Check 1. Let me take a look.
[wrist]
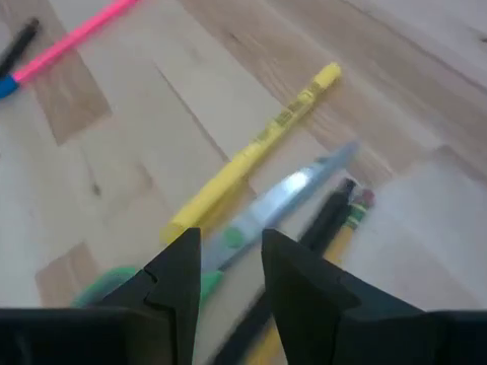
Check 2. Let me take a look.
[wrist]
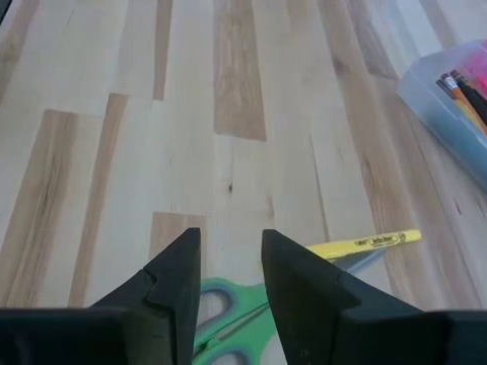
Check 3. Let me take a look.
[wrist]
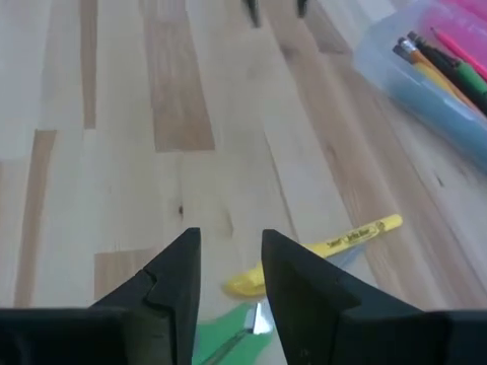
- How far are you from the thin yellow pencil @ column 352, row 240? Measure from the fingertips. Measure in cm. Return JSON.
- {"estimate_cm": 14.9}
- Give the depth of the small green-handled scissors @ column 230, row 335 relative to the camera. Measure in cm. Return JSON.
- {"estimate_cm": 18.0}
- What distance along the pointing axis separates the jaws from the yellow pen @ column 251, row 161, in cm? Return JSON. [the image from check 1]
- {"estimate_cm": 7.6}
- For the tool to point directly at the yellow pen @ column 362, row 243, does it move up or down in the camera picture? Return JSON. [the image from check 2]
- {"estimate": "down"}
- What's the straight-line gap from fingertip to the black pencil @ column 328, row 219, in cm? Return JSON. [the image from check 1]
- {"estimate_cm": 7.1}
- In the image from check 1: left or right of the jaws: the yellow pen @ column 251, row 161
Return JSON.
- {"estimate": "right"}
